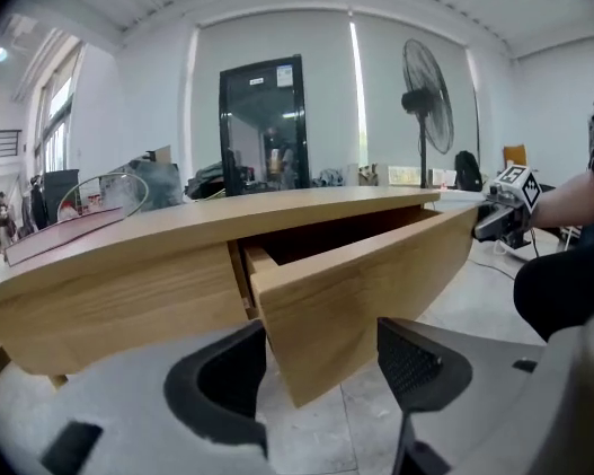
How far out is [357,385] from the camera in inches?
13.56

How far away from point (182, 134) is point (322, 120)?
1.41m

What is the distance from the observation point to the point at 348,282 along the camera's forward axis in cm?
7.7

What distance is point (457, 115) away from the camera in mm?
1296

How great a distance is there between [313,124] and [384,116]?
0.78 meters

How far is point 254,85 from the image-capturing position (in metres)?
0.60

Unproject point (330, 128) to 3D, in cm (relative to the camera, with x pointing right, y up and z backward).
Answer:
(31.4, 110.5, -151.0)

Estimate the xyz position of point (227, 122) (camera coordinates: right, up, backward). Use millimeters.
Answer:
(-324, 508, -660)

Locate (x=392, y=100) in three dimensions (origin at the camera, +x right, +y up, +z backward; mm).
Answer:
(988, 1500, -1359)

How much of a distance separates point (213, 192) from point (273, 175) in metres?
0.64

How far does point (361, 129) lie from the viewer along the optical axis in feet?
4.88

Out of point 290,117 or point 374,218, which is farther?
point 290,117

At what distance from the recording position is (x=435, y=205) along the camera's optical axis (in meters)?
1.44

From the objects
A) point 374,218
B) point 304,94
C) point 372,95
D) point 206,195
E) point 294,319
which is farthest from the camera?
point 372,95

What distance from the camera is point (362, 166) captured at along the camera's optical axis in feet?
5.25

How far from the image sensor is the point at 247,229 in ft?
0.43

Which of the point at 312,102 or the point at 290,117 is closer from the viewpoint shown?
the point at 290,117

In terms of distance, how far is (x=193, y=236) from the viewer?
4.11 inches

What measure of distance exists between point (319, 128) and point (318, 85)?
0.47 m

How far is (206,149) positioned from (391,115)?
77.22 inches

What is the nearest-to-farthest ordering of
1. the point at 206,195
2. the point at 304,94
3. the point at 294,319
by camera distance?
the point at 294,319 < the point at 304,94 < the point at 206,195

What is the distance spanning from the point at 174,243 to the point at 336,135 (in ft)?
6.00
